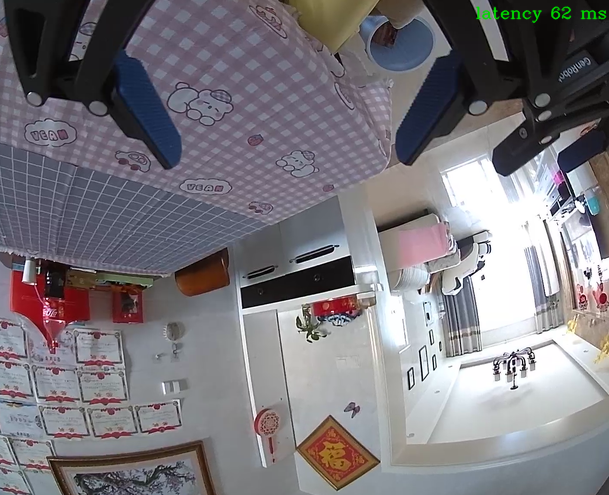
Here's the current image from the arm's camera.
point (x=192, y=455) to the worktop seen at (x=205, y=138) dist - 1.70 m
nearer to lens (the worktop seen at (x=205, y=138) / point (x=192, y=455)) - The worktop seen at (x=205, y=138)
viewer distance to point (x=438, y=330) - 5.01 m
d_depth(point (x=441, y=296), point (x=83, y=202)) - 5.16 m
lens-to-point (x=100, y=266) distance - 0.78 m
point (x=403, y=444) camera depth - 1.41 m
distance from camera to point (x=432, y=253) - 2.64 m
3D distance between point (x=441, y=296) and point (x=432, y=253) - 3.61 m
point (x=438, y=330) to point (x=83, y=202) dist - 5.99 m
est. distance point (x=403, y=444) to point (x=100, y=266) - 2.09 m
